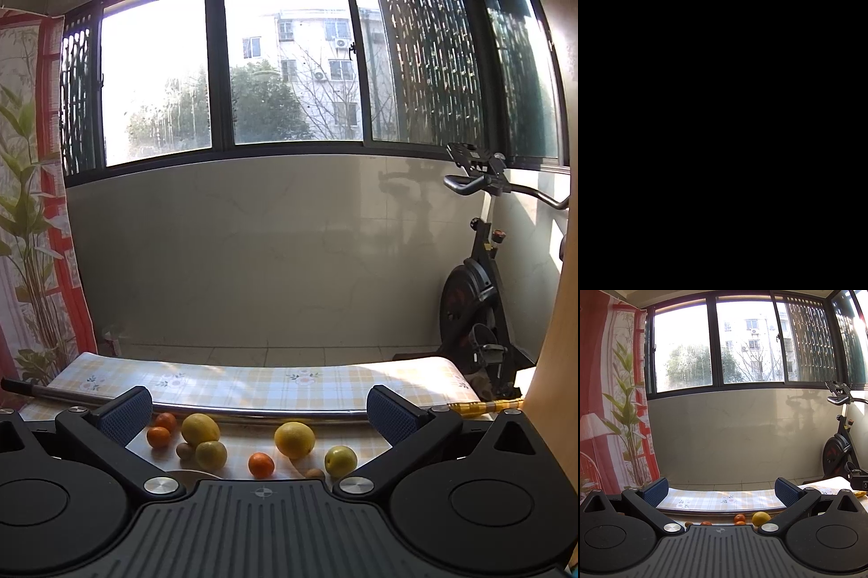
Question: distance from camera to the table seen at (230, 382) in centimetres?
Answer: 66.0 centimeters.

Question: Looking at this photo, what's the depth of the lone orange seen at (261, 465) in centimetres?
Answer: 41.4 centimeters.

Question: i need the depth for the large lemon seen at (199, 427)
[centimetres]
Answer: 46.0 centimeters.

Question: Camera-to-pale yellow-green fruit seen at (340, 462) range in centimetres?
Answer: 40.2 centimeters.

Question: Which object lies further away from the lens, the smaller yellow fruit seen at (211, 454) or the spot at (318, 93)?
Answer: The spot at (318, 93).

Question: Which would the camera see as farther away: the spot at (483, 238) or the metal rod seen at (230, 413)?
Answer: The spot at (483, 238).

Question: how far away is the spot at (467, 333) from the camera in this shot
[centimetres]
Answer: 122.2 centimeters.

